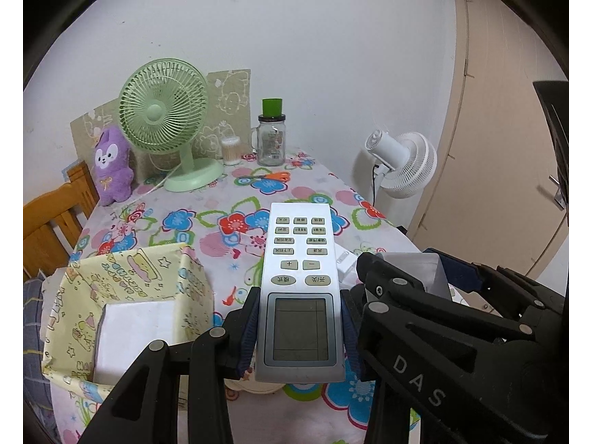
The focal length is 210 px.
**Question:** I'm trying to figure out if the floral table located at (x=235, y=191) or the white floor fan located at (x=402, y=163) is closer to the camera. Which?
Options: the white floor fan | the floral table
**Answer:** the floral table

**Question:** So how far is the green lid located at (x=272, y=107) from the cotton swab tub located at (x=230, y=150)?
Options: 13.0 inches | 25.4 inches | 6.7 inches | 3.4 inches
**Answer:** 6.7 inches

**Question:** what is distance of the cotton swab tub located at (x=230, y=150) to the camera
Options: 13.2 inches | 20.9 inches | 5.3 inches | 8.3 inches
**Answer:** 20.9 inches

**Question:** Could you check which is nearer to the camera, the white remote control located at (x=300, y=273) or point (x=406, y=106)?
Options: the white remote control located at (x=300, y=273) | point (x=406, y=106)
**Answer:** the white remote control located at (x=300, y=273)

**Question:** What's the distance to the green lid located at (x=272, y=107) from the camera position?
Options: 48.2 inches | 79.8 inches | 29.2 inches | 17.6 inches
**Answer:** 17.6 inches

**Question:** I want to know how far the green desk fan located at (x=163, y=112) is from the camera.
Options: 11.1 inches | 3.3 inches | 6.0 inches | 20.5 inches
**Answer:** 11.1 inches

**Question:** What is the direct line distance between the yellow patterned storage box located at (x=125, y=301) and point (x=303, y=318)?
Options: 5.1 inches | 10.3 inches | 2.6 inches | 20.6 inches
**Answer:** 10.3 inches

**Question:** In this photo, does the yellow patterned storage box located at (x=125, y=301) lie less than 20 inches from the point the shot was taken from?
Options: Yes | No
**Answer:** Yes

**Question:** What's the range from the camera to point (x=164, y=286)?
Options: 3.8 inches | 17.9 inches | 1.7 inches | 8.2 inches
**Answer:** 8.2 inches

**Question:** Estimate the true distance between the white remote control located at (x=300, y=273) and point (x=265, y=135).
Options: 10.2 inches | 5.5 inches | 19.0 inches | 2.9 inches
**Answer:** 19.0 inches

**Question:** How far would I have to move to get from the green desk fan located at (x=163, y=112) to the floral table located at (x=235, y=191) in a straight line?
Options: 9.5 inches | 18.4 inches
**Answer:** 9.5 inches

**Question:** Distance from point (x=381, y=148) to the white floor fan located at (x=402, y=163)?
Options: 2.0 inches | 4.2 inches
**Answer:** 4.2 inches

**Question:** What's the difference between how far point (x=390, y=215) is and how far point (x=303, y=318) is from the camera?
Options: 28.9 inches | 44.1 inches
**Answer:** 44.1 inches

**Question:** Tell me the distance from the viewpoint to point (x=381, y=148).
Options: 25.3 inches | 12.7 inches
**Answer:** 25.3 inches

